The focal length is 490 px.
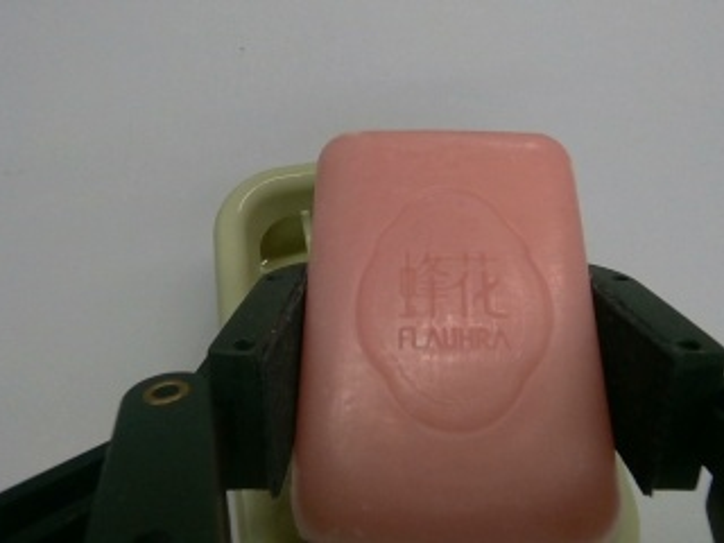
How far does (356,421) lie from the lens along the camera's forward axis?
0.241 feet

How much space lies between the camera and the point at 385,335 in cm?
7.7

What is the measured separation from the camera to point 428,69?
0.20m

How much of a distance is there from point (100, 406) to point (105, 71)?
13.5 cm

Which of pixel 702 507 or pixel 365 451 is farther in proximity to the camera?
pixel 702 507

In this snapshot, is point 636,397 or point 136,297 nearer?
point 636,397

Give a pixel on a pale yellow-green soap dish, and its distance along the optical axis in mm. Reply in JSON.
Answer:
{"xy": [254, 213], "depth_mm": 138}

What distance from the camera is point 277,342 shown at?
7.2cm

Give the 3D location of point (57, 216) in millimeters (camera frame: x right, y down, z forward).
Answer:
(-104, -19, 173)

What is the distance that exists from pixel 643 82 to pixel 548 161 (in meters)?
0.15

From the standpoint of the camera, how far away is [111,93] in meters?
0.20

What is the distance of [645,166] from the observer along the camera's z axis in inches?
7.11

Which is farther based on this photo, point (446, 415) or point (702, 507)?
point (702, 507)

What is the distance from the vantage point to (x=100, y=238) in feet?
0.56

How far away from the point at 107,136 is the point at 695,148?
22.6cm

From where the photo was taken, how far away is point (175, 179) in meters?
0.18

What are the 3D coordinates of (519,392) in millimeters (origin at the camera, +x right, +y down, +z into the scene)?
(24, 18, 73)

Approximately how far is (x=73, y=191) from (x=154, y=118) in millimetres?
40
